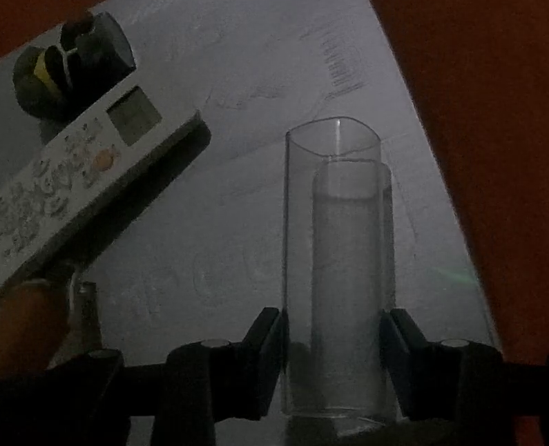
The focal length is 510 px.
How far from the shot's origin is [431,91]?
0.243 m

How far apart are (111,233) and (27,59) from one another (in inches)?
3.66

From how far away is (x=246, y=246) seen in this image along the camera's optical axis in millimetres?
196

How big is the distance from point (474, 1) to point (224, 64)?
14.4cm

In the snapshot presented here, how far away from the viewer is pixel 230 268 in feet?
0.640

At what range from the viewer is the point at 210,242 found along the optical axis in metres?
0.201

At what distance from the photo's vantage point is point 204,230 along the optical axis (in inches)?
7.97

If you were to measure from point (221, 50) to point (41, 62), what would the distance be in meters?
0.086

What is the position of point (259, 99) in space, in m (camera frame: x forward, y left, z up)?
(0.212, 0.007, 0.051)

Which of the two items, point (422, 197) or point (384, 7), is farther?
point (384, 7)

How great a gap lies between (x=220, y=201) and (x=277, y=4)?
3.79 inches

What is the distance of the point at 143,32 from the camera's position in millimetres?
240

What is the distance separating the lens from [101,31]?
0.214m

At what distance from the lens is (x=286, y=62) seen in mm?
213

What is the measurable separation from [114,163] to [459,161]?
155 mm

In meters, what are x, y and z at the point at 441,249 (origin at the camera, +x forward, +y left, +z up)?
(0.177, -0.059, -0.010)

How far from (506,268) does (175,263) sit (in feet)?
0.471

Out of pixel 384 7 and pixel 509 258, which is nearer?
pixel 509 258

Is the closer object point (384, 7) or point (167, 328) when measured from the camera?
point (167, 328)

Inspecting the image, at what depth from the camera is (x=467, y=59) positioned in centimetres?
24.3

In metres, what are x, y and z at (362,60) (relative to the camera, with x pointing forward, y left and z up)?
(0.205, -0.036, 0.068)
